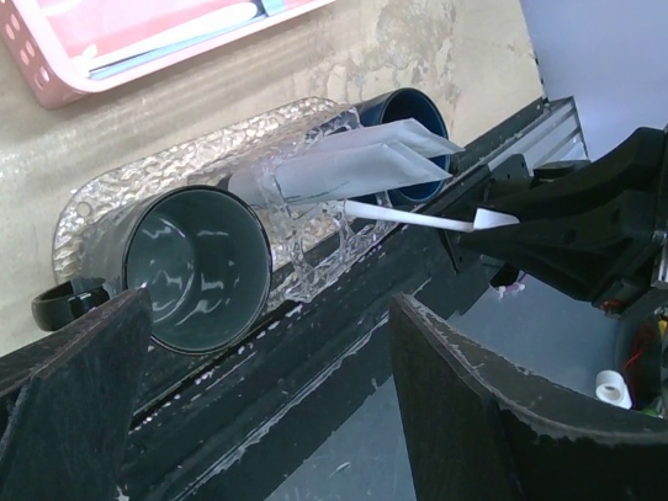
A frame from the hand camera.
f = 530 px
Query: The blue mug at (406, 104) — how far ahead of the fingertips along the approach axis?
Result: About 26.8 cm
Query: My fingers vs the blue mug at (406, 104): how far apart, left to right?
Result: Right 9.6 cm
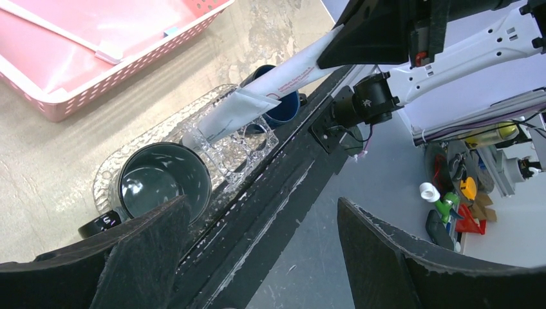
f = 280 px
Query: The pink basket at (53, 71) — how far ahead of the fingertips along the approach axis?
Result: About 19.7 cm
Query: My fingers vs the pink basket: how far apart, left to right?
Result: Left 24.5 cm
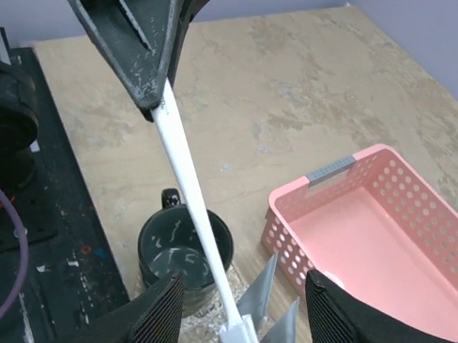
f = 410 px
Query: The dark mug — how far ahead of the fingertips along the approach axis?
Result: About 20.0 cm
Query: My fingers vs the dark mug: how far apart, left to right?
Result: Left 8.5 cm
